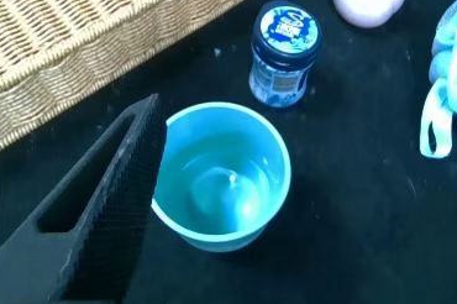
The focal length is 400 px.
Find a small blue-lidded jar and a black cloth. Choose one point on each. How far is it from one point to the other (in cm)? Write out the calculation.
Small blue-lidded jar: pixel (285, 36), depth ~ 27.5 cm
Black cloth: pixel (379, 258), depth ~ 29.5 cm
Difference in the image plane ~ 17.5 cm
Depth difference = 29.5 - 27.5 = 2.0 cm
Straight-line distance = sqrt(difference in the image plane**2 + depth difference**2) = sqrt(17.5**2 + 2.0**2) = 17.6 cm
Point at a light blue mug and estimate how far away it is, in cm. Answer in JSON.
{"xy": [222, 183], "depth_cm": 30.1}
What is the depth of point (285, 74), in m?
0.292
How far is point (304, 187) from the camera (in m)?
0.312
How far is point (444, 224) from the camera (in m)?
0.312
